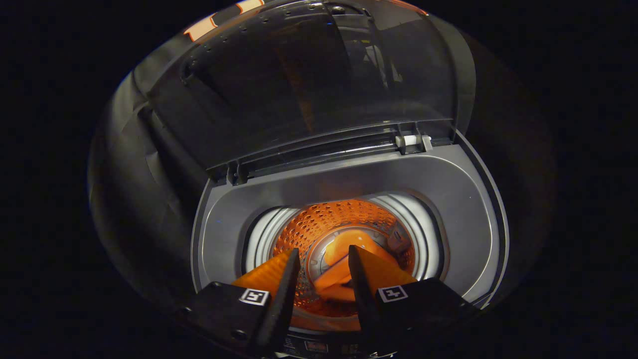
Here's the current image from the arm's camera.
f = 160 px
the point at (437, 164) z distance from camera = 13.5 centimetres
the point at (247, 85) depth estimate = 14.5 centimetres
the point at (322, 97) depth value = 16.1 centimetres
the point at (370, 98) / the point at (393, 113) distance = 3.5 centimetres
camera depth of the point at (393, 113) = 16.6 centimetres
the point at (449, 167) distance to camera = 12.6 centimetres
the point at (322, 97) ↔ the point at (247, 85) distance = 9.5 centimetres
